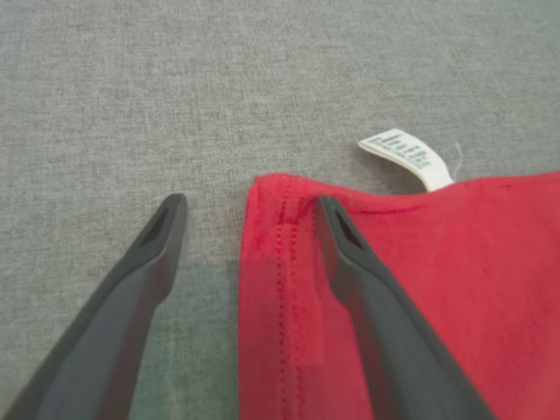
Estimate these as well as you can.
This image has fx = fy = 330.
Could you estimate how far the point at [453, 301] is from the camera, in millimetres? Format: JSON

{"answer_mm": 119}

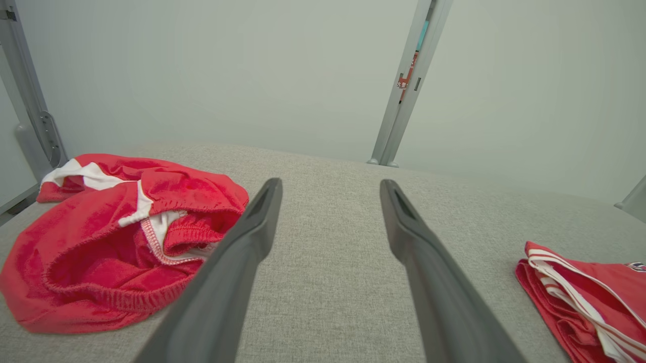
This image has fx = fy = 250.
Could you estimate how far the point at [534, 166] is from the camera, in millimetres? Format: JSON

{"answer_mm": 791}

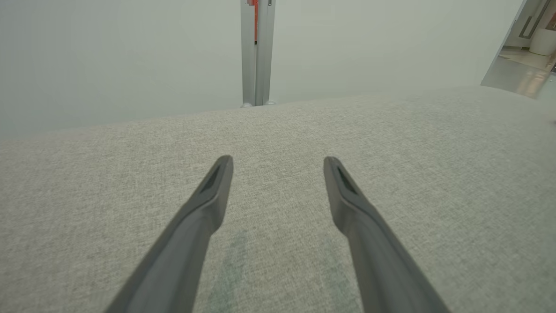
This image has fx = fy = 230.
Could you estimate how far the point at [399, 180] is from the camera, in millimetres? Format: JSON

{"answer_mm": 178}

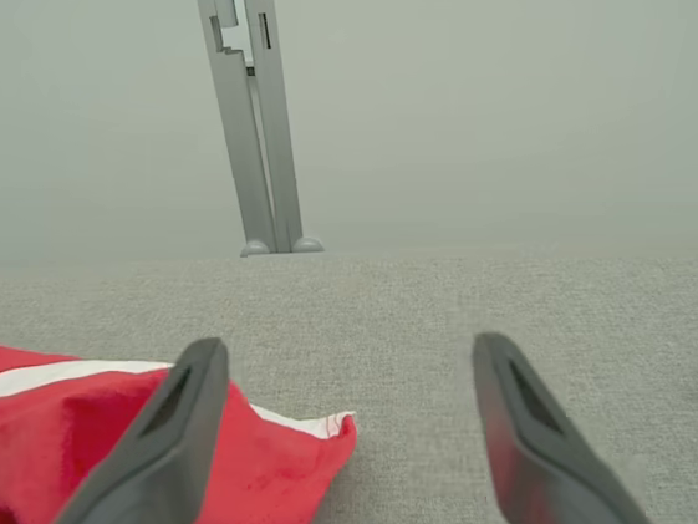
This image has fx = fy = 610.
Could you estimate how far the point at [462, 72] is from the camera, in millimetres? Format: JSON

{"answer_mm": 669}

